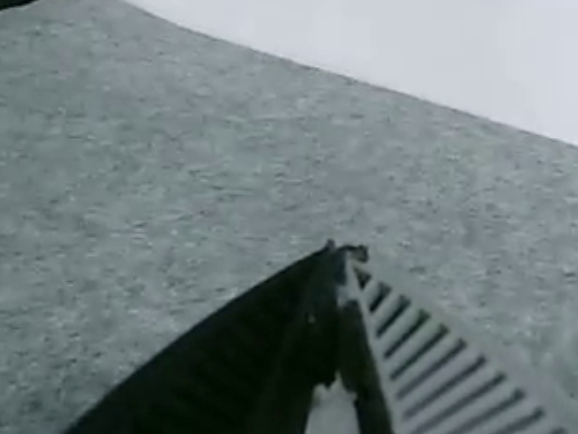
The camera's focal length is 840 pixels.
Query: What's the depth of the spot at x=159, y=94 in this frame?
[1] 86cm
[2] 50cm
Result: [2]
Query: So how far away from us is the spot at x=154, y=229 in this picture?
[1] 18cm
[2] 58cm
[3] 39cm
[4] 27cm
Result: [3]
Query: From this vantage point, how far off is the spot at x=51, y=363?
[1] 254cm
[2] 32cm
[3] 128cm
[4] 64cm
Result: [2]
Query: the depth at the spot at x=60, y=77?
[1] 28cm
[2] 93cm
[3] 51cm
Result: [3]
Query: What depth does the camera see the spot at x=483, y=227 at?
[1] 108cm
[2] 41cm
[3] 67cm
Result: [2]
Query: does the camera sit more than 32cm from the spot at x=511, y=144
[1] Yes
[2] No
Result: [1]
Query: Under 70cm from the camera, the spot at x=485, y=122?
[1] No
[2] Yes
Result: [2]
